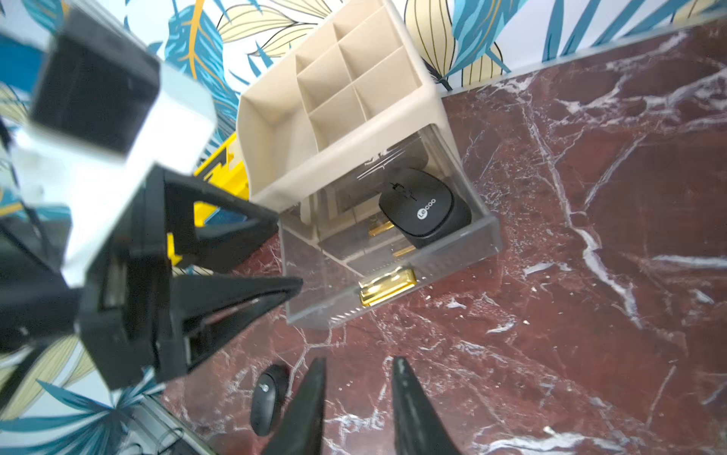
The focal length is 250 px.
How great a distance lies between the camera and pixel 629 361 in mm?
260

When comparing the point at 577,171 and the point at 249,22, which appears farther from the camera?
the point at 249,22

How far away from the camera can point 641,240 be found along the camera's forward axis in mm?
292

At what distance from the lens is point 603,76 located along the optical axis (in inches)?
15.32

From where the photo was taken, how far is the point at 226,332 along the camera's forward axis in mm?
159

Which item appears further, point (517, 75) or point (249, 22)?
point (249, 22)

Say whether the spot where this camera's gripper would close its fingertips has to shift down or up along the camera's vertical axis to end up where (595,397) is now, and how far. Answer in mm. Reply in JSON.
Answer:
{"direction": "down", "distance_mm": 116}

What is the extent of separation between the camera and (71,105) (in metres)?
0.080

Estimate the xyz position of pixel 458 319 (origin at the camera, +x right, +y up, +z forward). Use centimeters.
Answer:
(14.2, -12.4, 35.5)

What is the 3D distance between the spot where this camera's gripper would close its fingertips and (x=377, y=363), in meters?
0.327

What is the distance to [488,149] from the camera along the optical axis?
17.24 inches

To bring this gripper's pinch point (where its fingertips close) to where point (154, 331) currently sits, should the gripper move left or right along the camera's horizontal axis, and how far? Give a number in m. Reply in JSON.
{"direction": "left", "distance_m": 0.100}

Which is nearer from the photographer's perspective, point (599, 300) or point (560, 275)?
point (599, 300)

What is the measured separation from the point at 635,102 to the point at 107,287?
583 mm

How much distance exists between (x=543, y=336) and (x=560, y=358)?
2.4 centimetres

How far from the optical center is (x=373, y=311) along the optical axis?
0.424 metres

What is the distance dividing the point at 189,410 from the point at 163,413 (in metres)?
0.094

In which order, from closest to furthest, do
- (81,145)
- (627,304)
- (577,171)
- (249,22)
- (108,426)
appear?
(81,145) < (627,304) < (577,171) < (249,22) < (108,426)

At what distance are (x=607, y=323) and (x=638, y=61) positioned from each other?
0.362 meters

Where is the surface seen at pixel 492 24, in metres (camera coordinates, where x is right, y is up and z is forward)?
(0.239, 0.325, 0.447)

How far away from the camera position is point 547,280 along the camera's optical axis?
321 mm

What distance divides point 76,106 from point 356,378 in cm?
41.4

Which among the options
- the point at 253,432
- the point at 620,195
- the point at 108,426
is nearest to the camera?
the point at 620,195

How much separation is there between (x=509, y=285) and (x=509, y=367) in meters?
0.093

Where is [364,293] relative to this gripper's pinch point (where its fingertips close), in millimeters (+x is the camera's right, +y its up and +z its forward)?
(6, -2, 113)

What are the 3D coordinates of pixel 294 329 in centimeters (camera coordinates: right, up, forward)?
(-12.0, -19.1, 49.5)

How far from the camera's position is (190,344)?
0.460 ft
